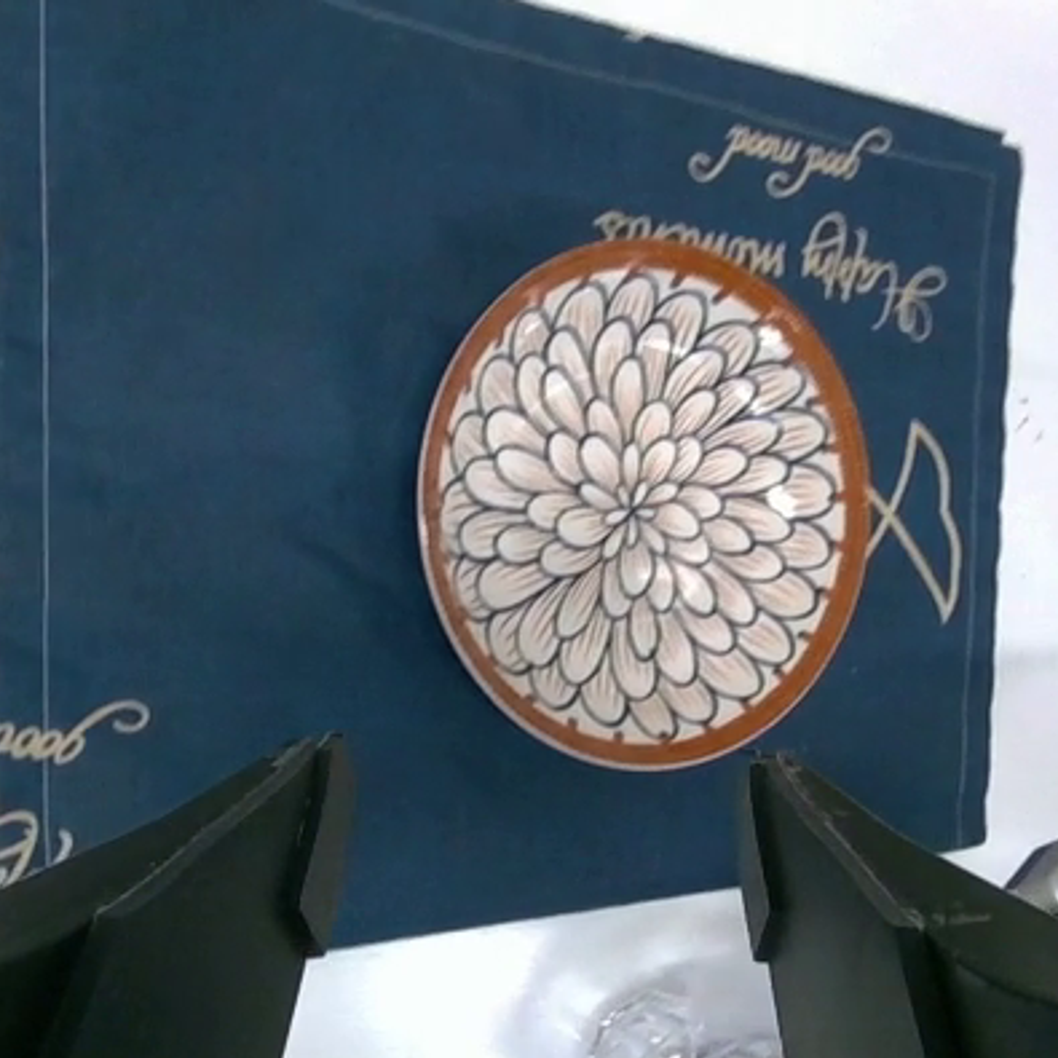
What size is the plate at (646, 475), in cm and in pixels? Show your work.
True size ≈ 20.2 cm
Opposite edges: (644, 242), (644, 767)
Apparent size = 767 - 242 = 525 px
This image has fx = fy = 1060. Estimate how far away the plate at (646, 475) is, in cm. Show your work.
Depth = focal length · true size / apparent size = 1060 · 20.2 / 525 = 40.8 cm
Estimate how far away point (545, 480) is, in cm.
41.8
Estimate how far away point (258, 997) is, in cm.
12.1
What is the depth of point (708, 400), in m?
0.45
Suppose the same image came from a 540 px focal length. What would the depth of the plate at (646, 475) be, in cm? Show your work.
Depth = focal length · true size / apparent size = 540 · 20.2 / 525 = 20.8 cm
